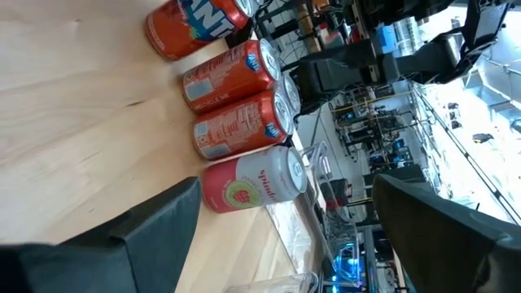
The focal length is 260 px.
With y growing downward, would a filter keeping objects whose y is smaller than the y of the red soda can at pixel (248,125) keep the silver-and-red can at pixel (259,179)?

No

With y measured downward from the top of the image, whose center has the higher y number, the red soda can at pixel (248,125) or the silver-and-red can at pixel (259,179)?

The silver-and-red can

